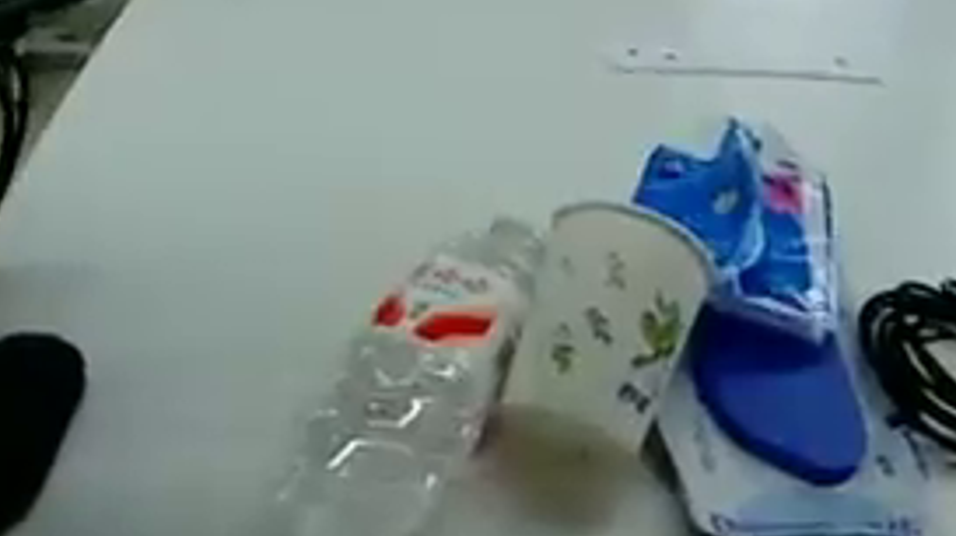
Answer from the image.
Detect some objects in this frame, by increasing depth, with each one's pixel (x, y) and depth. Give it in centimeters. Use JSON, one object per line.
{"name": "paper cup", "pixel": [621, 285], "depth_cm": 25.5}
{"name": "blue wipes package", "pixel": [758, 211], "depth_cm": 34.8}

